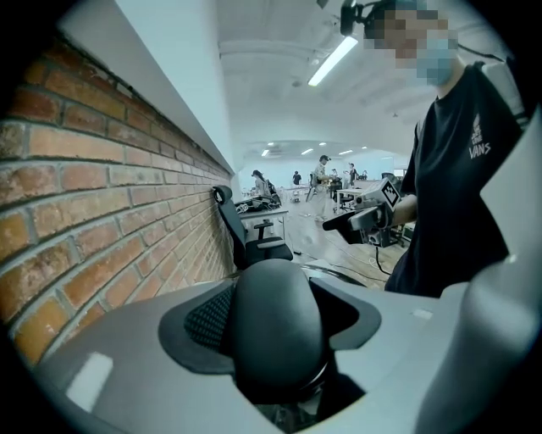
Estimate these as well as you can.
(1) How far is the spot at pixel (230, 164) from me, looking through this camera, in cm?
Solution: 166.3 centimeters
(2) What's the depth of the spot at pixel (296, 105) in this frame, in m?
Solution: 2.131 meters
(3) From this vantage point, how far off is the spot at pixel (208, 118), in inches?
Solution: 23.2 inches
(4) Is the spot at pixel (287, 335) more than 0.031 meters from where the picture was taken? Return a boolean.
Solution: True
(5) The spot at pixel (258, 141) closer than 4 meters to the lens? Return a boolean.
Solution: True
